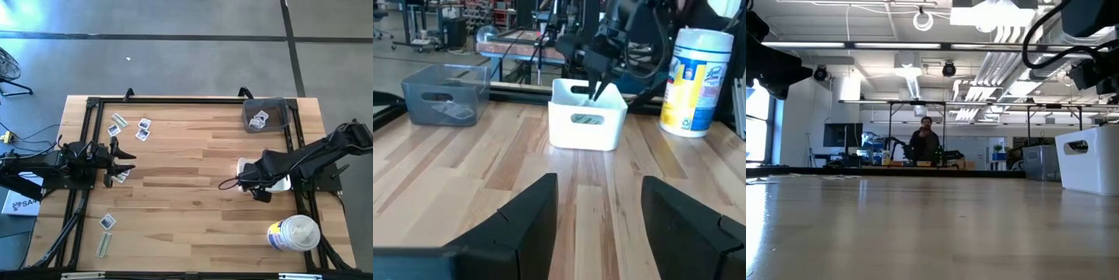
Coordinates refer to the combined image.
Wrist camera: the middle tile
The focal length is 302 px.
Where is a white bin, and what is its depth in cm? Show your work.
Location: (586, 127)
Edges: (548, 111), (624, 118)
Size in the image = √((624 − 548)² + (118 − 111)²) = 76 px
Physical size ≈ 13.1 cm
Depth = focal length × physical size / size in the image = 302 × 13.1 / 76 = 52.1 cm
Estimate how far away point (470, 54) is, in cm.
442.8
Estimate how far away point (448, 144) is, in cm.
51.9
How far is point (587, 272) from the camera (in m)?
0.29
